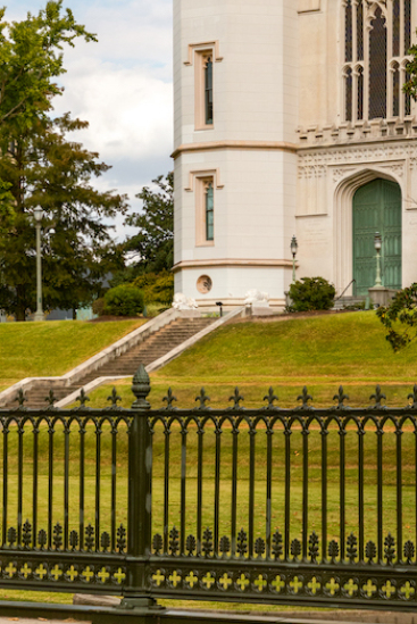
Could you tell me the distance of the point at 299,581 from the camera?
37.0 ft

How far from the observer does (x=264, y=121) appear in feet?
159

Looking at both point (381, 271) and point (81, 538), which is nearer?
point (81, 538)

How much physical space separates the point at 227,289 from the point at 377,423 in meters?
36.6

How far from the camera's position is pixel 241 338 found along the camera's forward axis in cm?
4133

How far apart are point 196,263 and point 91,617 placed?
36.3 meters

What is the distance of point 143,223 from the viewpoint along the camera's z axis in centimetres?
7235

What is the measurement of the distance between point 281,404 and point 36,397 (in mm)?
6524

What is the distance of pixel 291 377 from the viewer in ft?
113

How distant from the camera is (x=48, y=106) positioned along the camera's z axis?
5432 centimetres

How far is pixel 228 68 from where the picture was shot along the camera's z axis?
48.2 m

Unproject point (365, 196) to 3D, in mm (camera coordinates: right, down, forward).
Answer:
(5210, -3842, 49100)

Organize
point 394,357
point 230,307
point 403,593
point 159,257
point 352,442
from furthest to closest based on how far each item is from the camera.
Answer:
1. point 159,257
2. point 230,307
3. point 394,357
4. point 352,442
5. point 403,593

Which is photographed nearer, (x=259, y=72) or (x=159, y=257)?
(x=259, y=72)

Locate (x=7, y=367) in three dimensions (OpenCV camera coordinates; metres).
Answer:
(-5.35, 1.47, 40.11)

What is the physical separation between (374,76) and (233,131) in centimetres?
540

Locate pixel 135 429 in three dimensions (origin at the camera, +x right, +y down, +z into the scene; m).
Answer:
(-0.57, 0.92, 11.91)

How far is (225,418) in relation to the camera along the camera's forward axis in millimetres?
11768

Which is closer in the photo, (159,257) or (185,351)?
(185,351)

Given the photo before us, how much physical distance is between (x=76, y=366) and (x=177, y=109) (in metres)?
13.8

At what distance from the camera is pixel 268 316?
44.0 m

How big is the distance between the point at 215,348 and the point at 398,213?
1085cm

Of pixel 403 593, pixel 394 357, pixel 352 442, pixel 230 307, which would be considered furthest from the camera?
pixel 230 307
